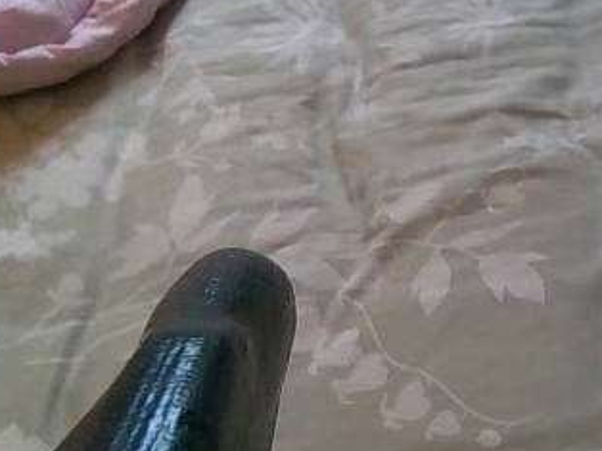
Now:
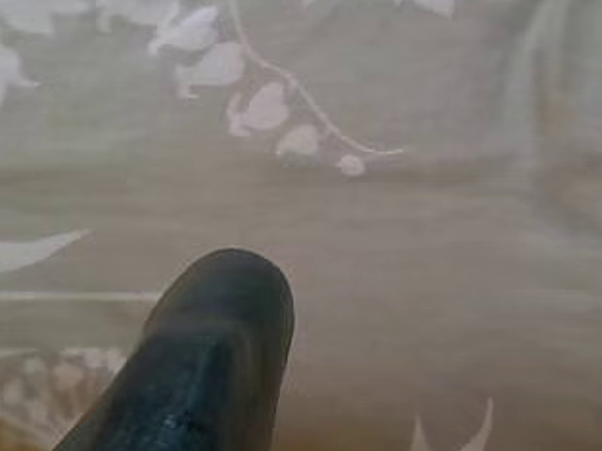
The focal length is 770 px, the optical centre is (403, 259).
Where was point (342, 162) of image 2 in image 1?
[481, 436]
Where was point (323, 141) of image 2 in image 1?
[462, 421]
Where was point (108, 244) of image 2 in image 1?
out of view
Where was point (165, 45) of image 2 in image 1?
[321, 365]
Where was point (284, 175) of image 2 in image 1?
out of view
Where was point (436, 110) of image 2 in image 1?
[550, 379]
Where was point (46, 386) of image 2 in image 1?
out of view
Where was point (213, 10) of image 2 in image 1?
[355, 331]
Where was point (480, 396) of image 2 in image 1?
out of view
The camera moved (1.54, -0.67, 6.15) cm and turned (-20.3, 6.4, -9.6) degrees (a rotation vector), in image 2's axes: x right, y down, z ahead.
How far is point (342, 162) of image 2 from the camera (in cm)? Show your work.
In image 1: (481, 436)
Lens distortion: small
With the camera's turn undone = (481, 436) rotated by (20.3, -6.4, 9.6) degrees = (386, 164)
Disparity in x = 386 - 342 = 44 px
Pixels from centre = 386 - 403 = -17 px
Depth = (focal length * move right - pixels from centre * move ahead) / disparity = (770 * 1.54 - (-17) * 6.15) / 44 = (1185.8 - (-104.55)) / 44 = 1290.35 / 44 = 29.3 cm
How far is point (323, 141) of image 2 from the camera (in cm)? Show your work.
In image 1: (462, 421)
Lens distortion: small
With the camera's turn undone = (462, 421) rotated by (20.3, -6.4, 9.6) degrees = (371, 146)
Disparity in x = 371 - 323 = 48 px
Pixels from centre = 371 - 403 = -32 px
Depth = (focal length * move right - pixels from centre * move ahead) / disparity = (770 * 1.54 - (-32) * 6.15) / 48 = (1185.8 - (-196.8)) / 48 = 1382.6 / 48 = 28.8 cm
